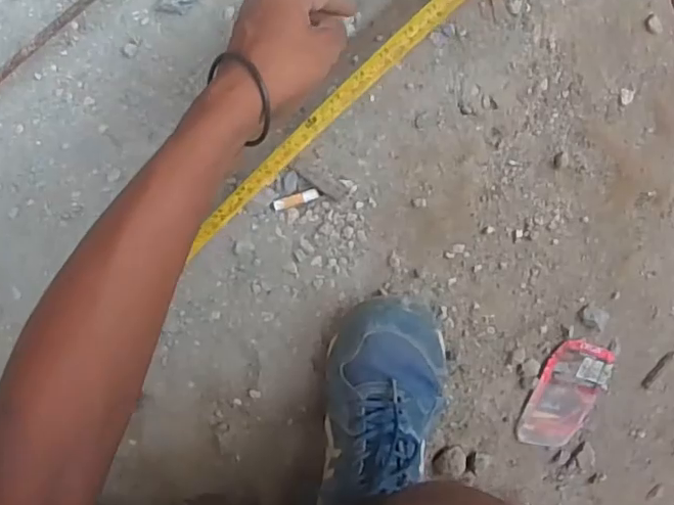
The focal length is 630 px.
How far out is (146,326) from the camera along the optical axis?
30.0 centimetres

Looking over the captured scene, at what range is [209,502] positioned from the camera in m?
0.580

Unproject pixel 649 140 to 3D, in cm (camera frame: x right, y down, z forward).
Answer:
(29.7, -10.3, 53.9)

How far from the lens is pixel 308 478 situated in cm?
58.9

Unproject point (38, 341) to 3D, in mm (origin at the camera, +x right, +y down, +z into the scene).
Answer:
(-134, 42, 258)

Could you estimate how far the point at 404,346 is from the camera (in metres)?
0.499

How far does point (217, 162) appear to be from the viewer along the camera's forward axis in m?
0.336

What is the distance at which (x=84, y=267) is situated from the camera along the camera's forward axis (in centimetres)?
28.2

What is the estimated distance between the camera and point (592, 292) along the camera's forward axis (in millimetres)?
586

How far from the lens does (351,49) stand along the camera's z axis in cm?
47.6

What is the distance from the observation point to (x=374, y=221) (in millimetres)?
528

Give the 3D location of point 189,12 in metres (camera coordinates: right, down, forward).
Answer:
(-0.118, -0.185, 0.457)
